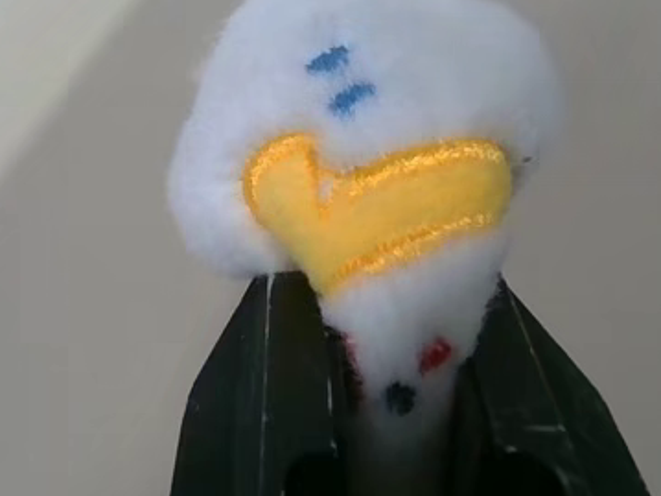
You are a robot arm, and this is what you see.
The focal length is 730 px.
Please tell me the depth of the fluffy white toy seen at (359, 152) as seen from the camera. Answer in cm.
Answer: 7.1 centimetres
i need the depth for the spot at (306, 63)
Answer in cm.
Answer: 7.9 centimetres
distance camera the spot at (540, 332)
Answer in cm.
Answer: 7.6 centimetres
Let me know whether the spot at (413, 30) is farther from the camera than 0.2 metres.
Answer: no
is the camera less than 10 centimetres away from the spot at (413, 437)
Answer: yes
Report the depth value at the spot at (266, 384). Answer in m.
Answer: 0.065 metres
